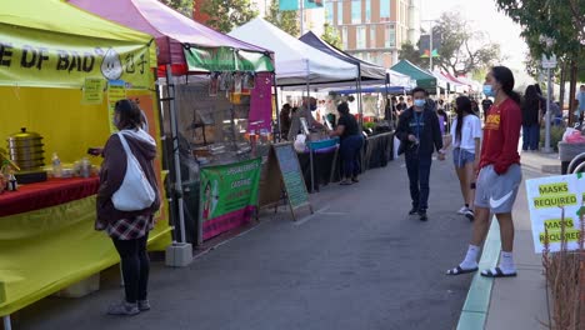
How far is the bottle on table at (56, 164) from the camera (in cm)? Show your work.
Edges: (55, 152), (58, 177)
True span: about 23.0 cm
Span in the image = sqrt((58 - 55)^2 + (177 - 152)^2) = 25 px
Focal length: about 640 px
Depth = focal length * true span / span in the image = 640 * 23.0 / 25 = 588.8 cm
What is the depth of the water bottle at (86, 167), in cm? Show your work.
Edges: (85, 157), (85, 177)
True span: about 18.6 cm
Span in the image = 177 - 157 = 20 px
Depth = focal length * true span / span in the image = 640 * 18.6 / 20 = 595.2 cm
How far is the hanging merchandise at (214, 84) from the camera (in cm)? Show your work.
Edges: (214, 73), (212, 96)
True span: about 31.5 cm
Span in the image = sqrt((214 - 212)^2 + (96 - 73)^2) = 23 px
Depth = focal length * true span / span in the image = 640 * 31.5 / 23 = 876.5 cm
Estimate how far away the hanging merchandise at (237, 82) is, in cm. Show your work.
Edges: (238, 73), (237, 93)
True span: about 28.4 cm
Span in the image = sqrt((238 - 237)^2 + (93 - 73)^2) = 20 px
Depth = focal length * true span / span in the image = 640 * 28.4 / 20 = 908.8 cm
